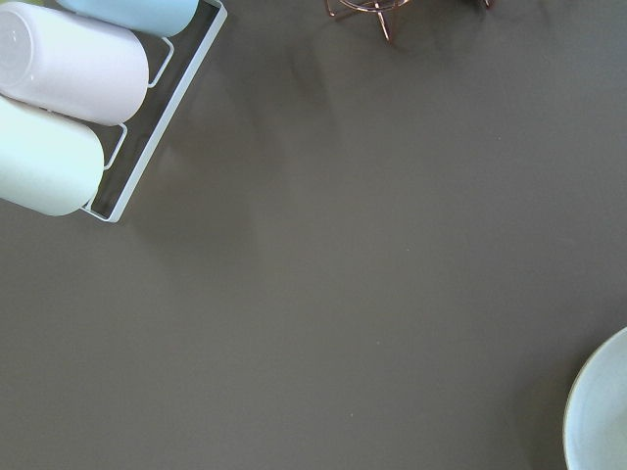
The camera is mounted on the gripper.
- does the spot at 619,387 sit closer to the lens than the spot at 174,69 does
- yes
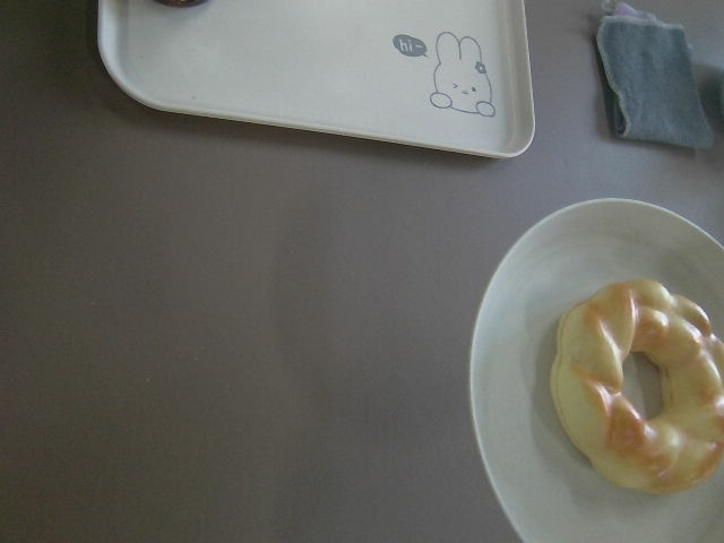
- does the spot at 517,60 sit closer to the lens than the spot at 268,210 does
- no
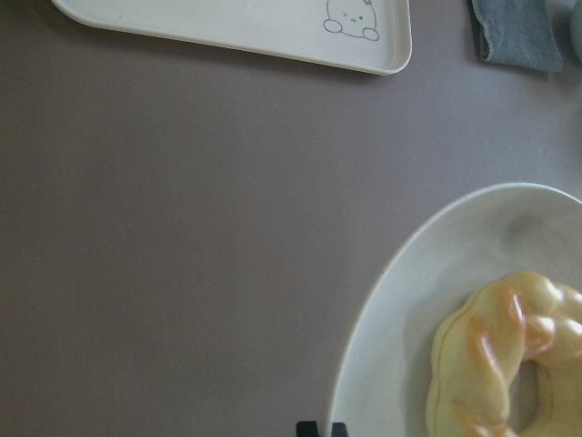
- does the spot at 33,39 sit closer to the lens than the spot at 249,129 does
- yes
